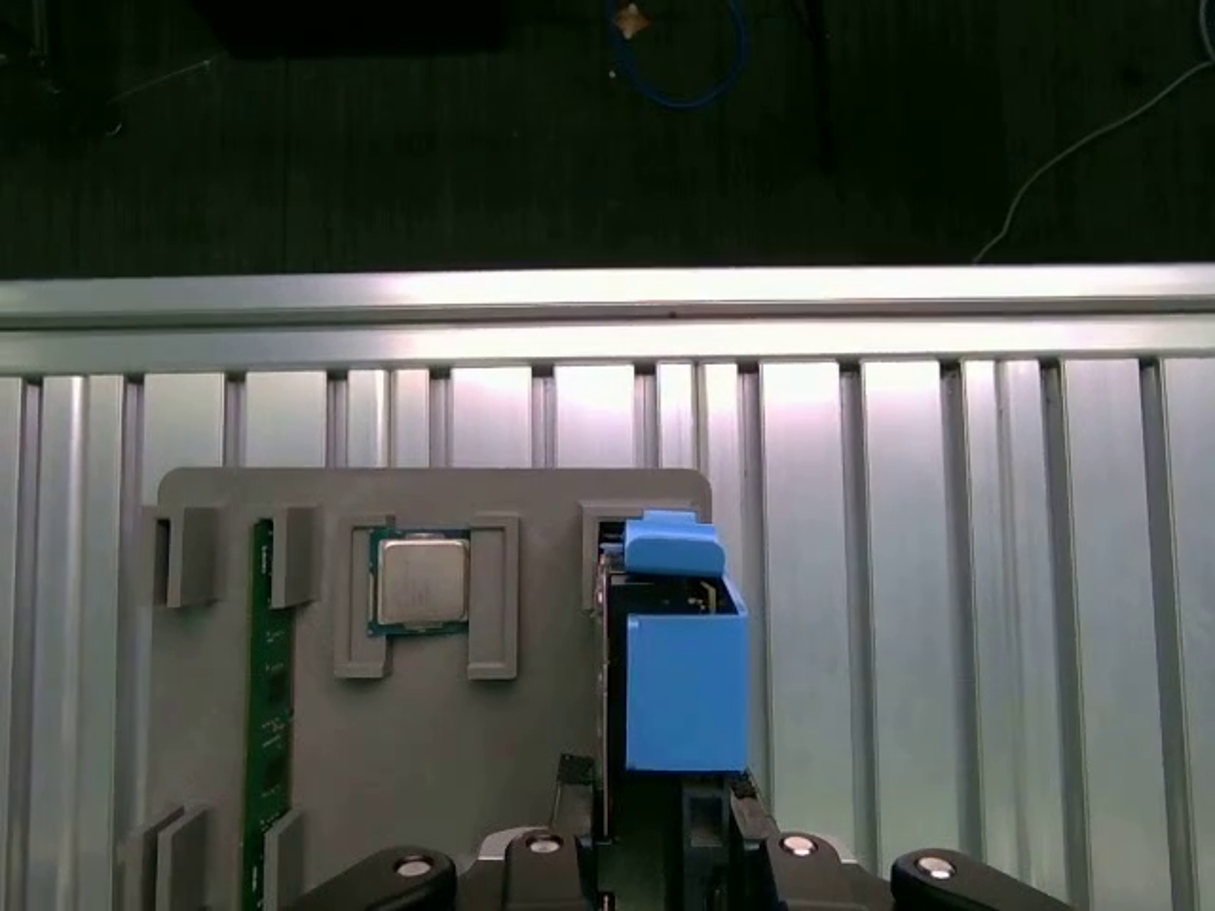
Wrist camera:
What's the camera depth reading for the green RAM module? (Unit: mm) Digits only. 255
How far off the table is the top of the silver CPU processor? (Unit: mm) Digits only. 19
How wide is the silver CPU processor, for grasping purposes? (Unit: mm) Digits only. 30
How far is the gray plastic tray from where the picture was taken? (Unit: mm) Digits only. 273
